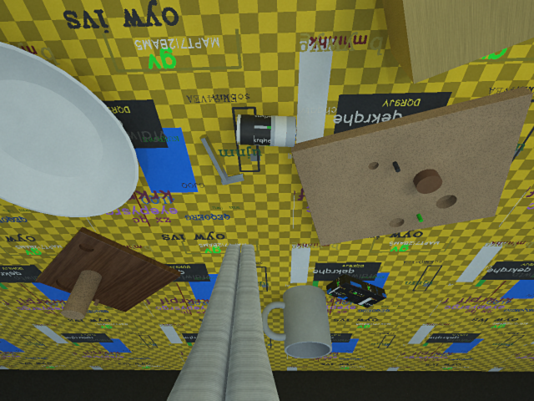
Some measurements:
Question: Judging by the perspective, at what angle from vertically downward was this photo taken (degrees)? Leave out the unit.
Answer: 45

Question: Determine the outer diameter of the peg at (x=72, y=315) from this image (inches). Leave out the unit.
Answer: 1.1

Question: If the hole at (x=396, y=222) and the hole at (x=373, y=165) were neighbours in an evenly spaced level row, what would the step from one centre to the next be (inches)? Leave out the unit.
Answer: 3.8

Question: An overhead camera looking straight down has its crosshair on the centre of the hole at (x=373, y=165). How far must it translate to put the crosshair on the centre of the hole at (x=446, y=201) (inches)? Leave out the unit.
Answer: 4.0

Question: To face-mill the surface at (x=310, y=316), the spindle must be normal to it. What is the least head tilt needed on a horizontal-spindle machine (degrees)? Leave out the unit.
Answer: 0

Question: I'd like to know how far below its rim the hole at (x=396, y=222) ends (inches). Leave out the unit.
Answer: 0.2

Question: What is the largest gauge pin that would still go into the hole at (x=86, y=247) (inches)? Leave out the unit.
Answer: 0.7

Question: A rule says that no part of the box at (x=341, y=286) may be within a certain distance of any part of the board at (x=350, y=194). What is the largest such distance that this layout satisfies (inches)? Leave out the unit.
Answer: 3.7

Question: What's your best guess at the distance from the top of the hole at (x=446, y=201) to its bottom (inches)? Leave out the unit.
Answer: 0.4

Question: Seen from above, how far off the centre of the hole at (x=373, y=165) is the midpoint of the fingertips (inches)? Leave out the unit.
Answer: 5.1

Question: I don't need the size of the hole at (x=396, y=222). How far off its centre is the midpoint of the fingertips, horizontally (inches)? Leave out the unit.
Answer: 8.6

